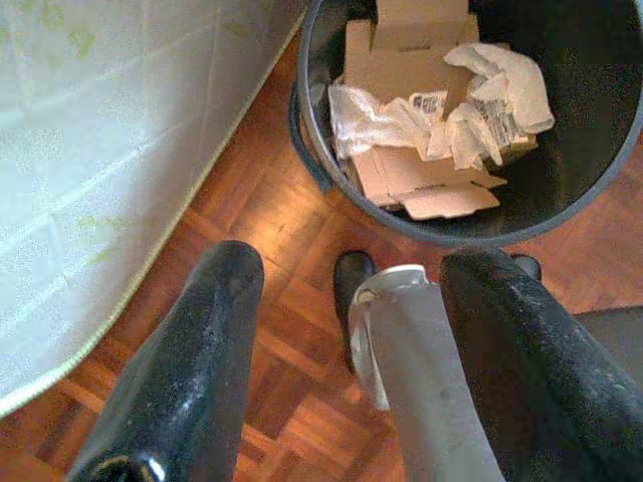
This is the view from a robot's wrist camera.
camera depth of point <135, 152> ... 0.401 metres
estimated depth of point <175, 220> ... 0.626 metres
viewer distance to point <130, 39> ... 0.307 metres
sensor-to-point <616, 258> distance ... 0.618 metres
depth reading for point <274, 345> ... 0.641 metres
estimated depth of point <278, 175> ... 0.630 metres
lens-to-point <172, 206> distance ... 0.587 metres
